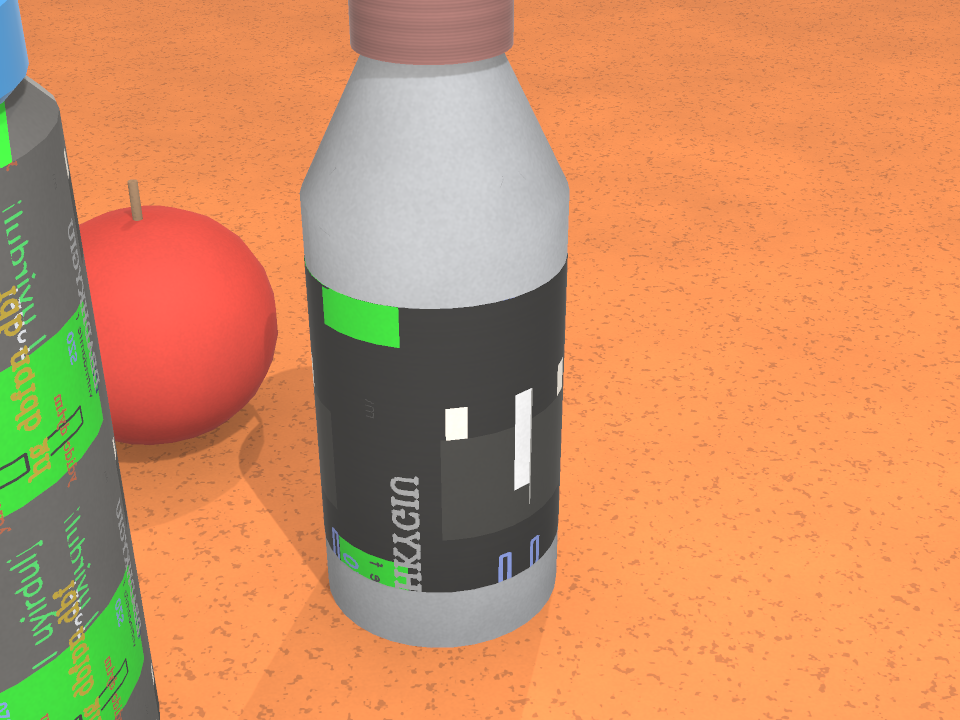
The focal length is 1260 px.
The actual distance between the surface at (103, 550) and the surface at (385, 240) is close to 2.8 in.
The actual distance between the bottle near (437, 328) and the surface at (337, 594) is close to 3.1 in.
The actual distance between the surface at (295, 284) and the surface at (572, 396) is close to 4.6 in.
The actual distance between the surface at (223, 228) and the surface at (765, 78) is close to 15.2 in.
The bottle near (437, 328) sits 9.1 in from the camera.
